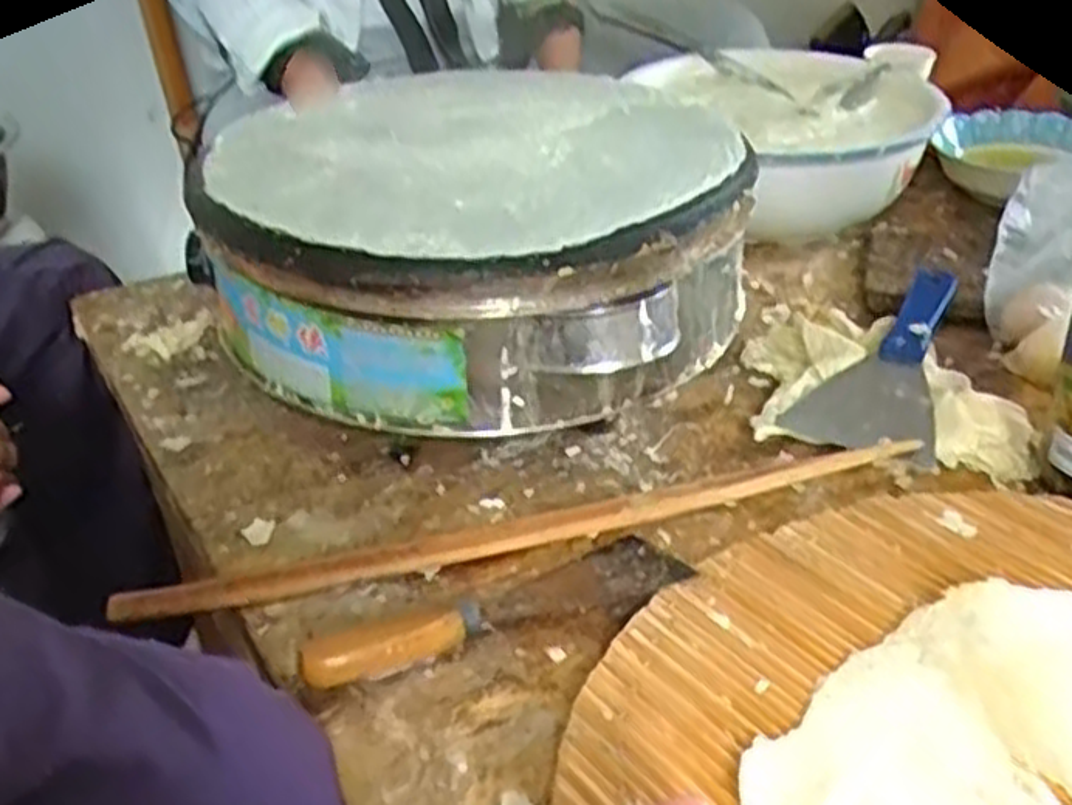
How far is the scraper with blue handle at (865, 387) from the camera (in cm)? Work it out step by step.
Edge pixels: (943, 270), (919, 465)
True size ~ 13.4 cm
Size in the image = sqrt((943 - 919)**2 + (465 - 270)**2) = 196 px
Focal length ~ 1070 px
Distance from the camera = focal length * true size / size in the image = 1070 * 13.4 / 196 = 73.2 cm
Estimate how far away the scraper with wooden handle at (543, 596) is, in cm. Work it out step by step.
Edge pixels: (303, 681), (681, 561)
True size ~ 19.8 cm
Size in the image = sqrt((681 - 303)**2 + (681 - 561)**2) = 397 px
Distance from the camera = focal length * true size / size in the image = 1070 * 19.8 / 397 = 53.4 cm
